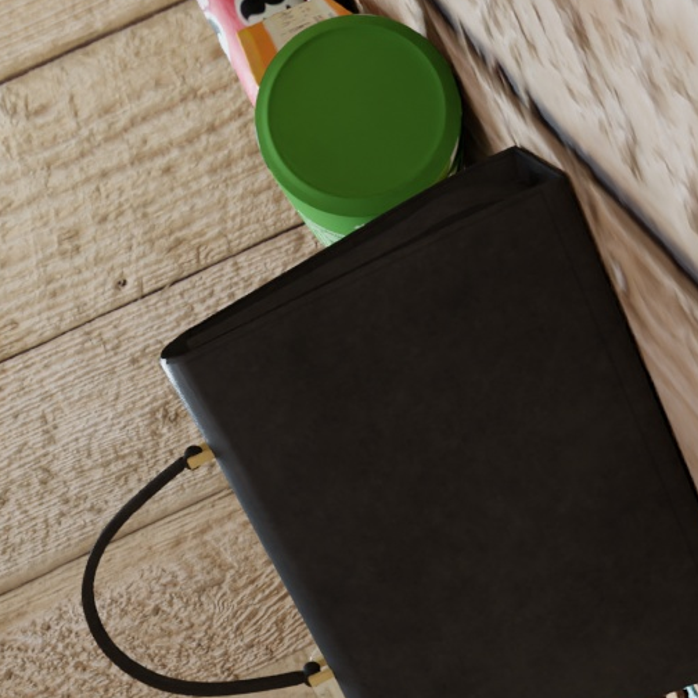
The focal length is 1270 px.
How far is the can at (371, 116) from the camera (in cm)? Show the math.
Endpoints: (266, 165), (446, 60)
Physical size ≈ 9.3 cm
Size in the image = √((446 - 266)² + (165 - 60)²) = 208 px
Depth = focal length × physical size / size in the image = 1270 × 9.3 / 208 = 56.8 cm
